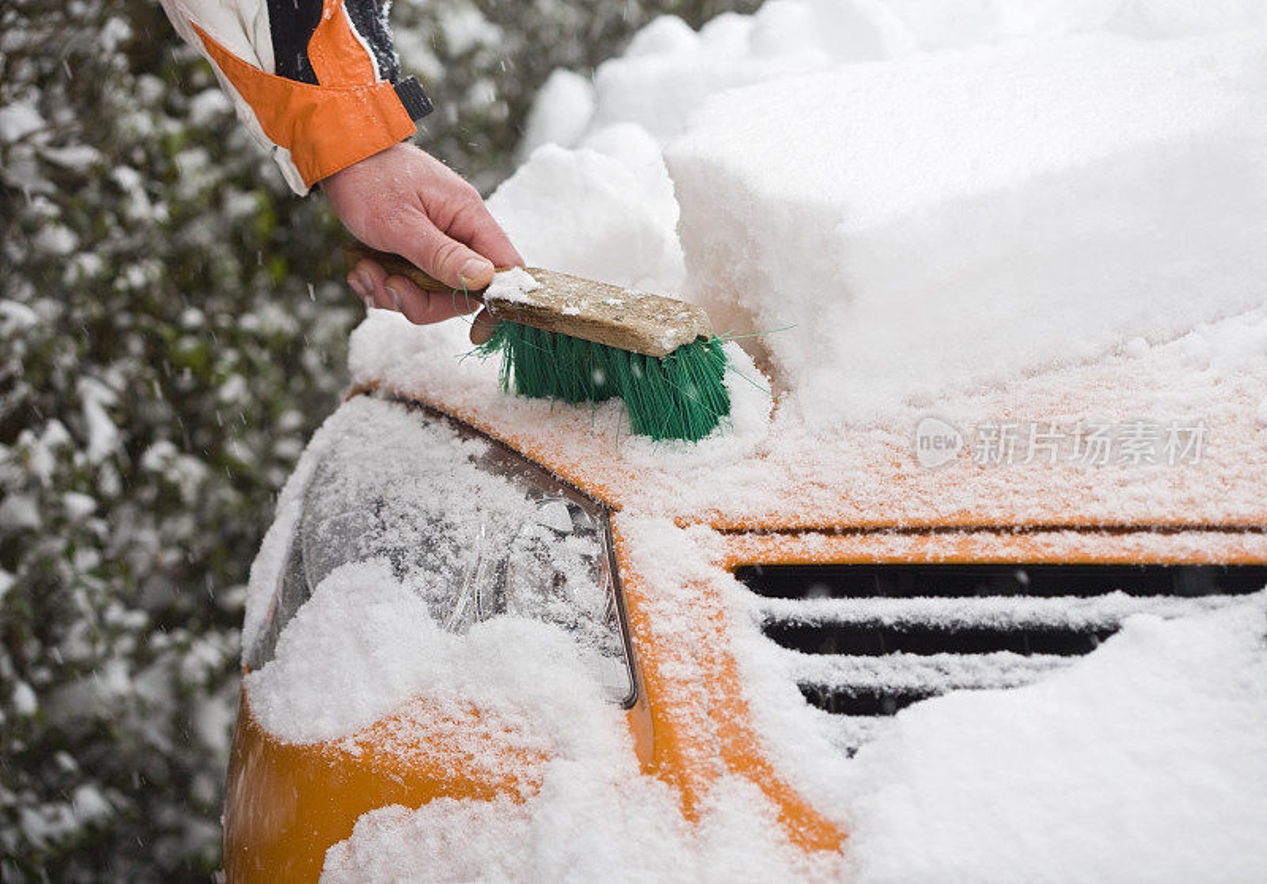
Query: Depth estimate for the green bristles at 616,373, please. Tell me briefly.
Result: From the lens, the green bristles at 616,373 is about 0.813 m away.
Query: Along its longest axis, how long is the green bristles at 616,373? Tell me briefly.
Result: From one end to the other, the green bristles at 616,373 is roughly 0.155 m.
